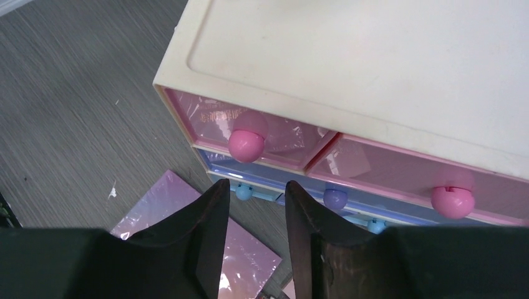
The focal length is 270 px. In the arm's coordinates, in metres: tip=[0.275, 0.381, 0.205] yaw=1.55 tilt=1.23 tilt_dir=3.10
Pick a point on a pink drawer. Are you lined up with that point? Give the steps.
Pink drawer: at (245, 133)
Going straight down, the gripper lands at: (248, 221)
Error right in the image ≈ -0.006 m
Error up in the image ≈ 0.020 m
Image right, in the arm's axes = (cos(yaw), sin(yaw)) = (cos(1.55), sin(1.55)) = (0.021, 1.000)
Image up, in the arm's axes = (-sin(yaw), cos(yaw)) = (-1.000, 0.021)
Move = error right × image right + error up × image up = -0.006 × (0.021, 1.000) + 0.020 × (-1.000, 0.021) = (-0.020, -0.006) m
Target = tip + move = (0.275, 0.381) + (-0.020, -0.006) = (0.255, 0.375) m
Length of the move = √((-0.020)² + (-0.006)²) = 0.021 m
Lined up (within 0.02 m)? 0.021 ≥ 0.02, so no
